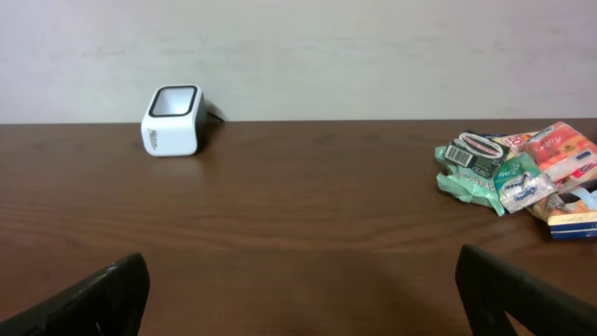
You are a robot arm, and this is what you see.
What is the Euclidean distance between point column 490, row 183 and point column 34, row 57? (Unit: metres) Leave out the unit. 0.811
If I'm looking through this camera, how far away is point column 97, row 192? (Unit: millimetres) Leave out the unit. 426
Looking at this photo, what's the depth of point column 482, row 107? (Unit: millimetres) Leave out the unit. 600
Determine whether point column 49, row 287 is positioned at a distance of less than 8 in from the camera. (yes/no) no
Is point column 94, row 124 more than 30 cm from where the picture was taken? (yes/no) yes
